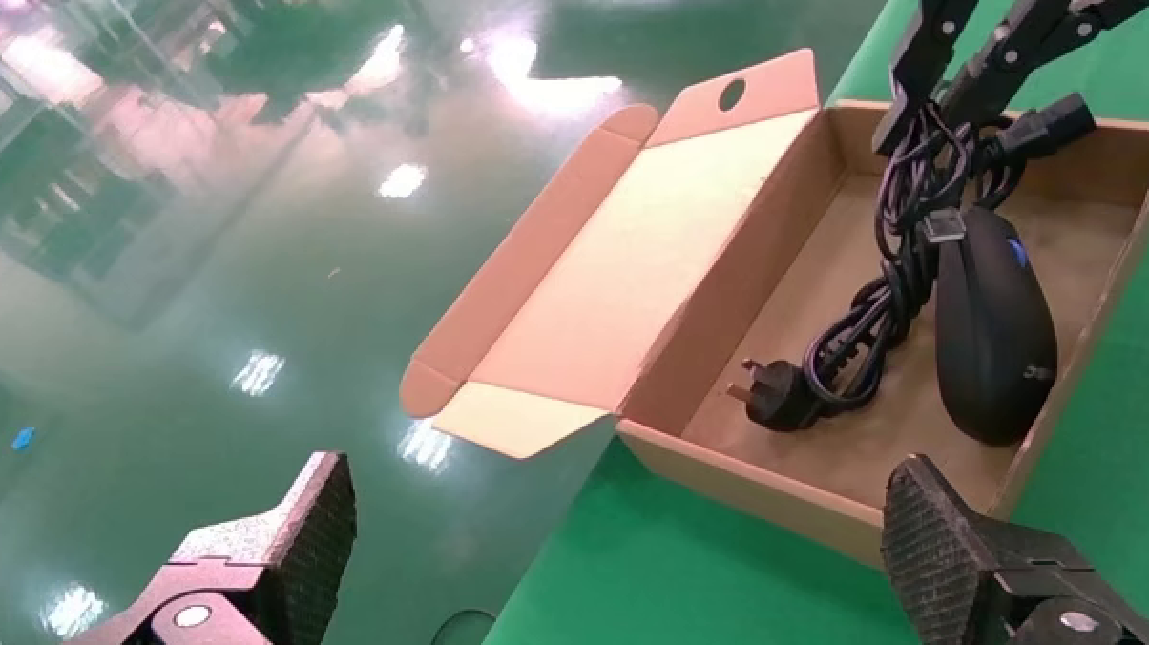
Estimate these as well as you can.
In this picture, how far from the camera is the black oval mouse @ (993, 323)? I'd say 33.6 centimetres.
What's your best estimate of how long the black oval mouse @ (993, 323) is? I'd guess 10.2 centimetres.
